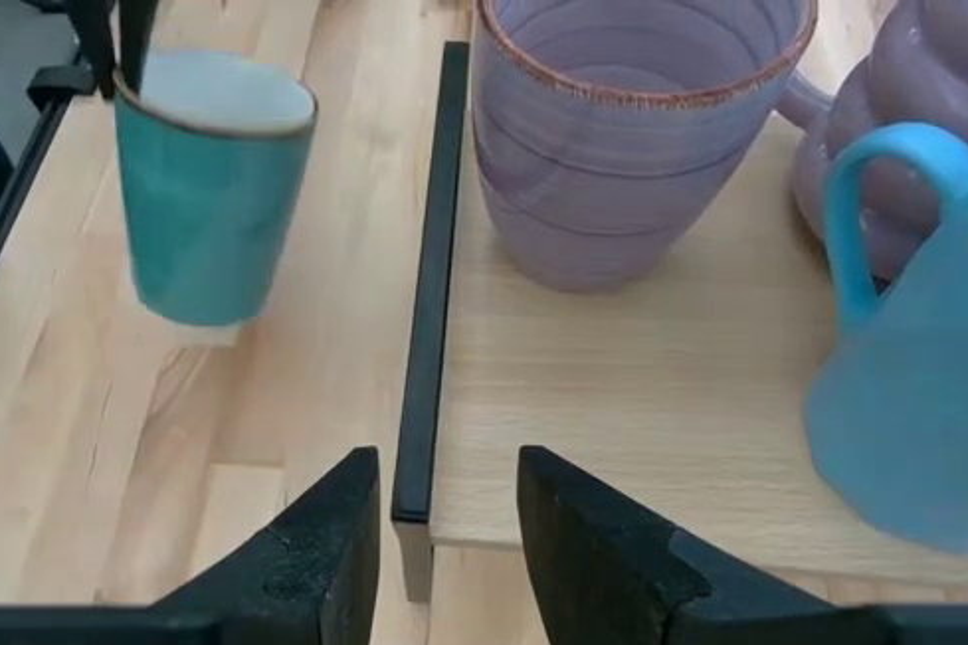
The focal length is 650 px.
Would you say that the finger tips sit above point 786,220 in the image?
No.

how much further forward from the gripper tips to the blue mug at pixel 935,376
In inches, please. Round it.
Roughly 2 inches.

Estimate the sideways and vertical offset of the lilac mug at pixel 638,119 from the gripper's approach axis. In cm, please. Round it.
Move 5 centimeters to the right and 6 centimeters up.

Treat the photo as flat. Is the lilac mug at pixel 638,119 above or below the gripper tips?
The lilac mug at pixel 638,119 appears above the gripper tips in the photo.

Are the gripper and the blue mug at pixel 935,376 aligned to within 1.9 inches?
No.

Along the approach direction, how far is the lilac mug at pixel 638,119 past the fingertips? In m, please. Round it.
Something like 0.08 meters.

